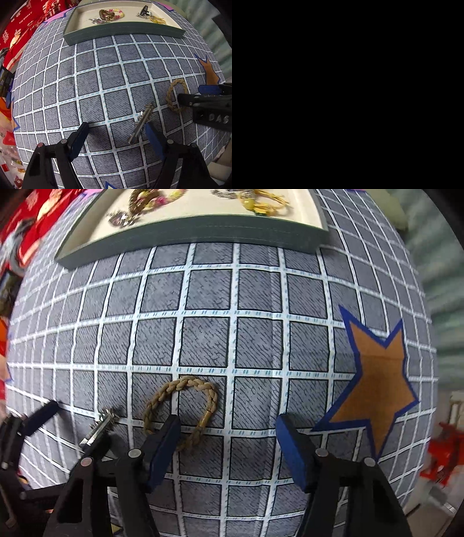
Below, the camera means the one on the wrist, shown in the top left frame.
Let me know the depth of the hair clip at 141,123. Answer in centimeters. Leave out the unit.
11.5

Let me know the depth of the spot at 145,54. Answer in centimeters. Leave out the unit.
14.2

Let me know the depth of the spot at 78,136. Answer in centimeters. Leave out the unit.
8.1

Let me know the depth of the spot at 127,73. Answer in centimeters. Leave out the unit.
13.4

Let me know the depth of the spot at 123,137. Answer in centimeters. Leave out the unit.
11.6

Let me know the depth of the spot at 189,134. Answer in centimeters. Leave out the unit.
11.4

